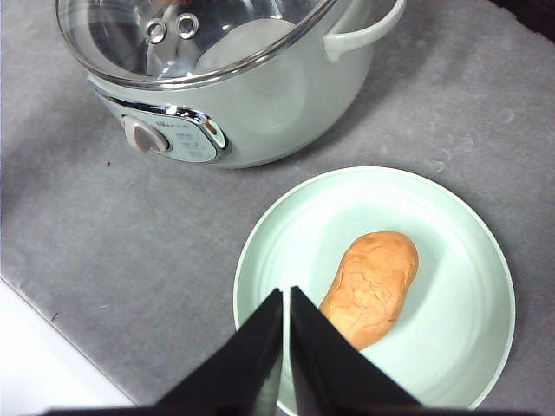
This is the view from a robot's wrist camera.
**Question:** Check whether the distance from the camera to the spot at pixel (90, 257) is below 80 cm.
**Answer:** yes

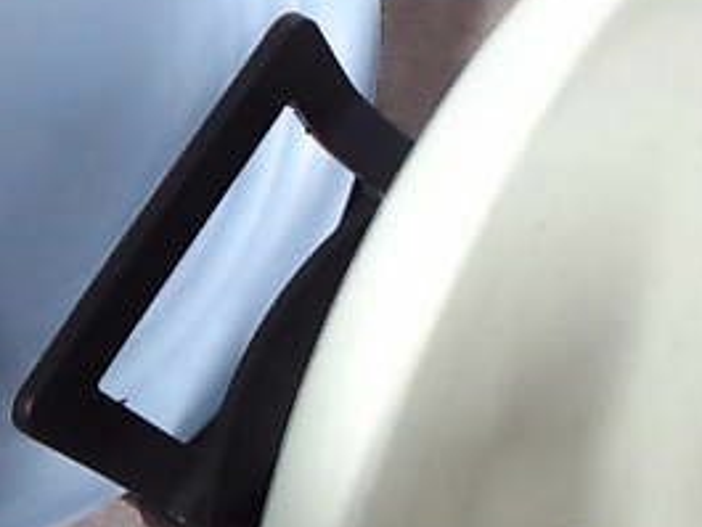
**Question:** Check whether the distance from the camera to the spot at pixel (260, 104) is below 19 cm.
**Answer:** no

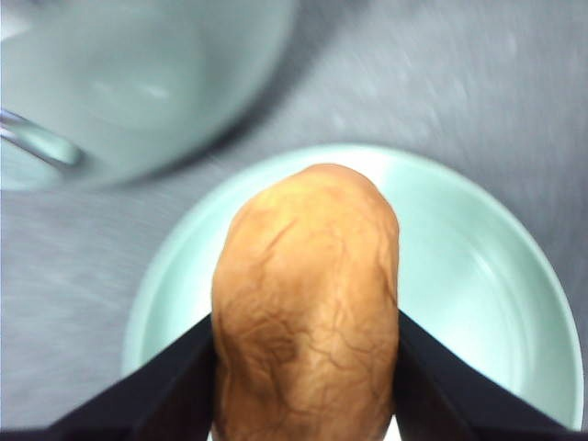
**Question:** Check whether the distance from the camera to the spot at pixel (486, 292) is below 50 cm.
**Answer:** yes

